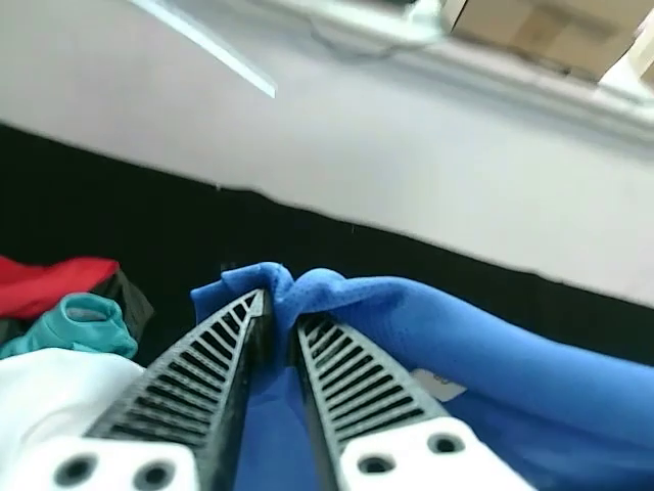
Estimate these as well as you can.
1. How much distance separates the camera from the spot at (371, 455) in meters? A rough figure will do.
0.07 m
2. How much distance separates the camera from the spot at (62, 456) in meters? A rough figure will do.
0.07 m
3. How far does the spot at (371, 455) sit from the spot at (62, 456) in meters? A rough figure will do.
0.05 m
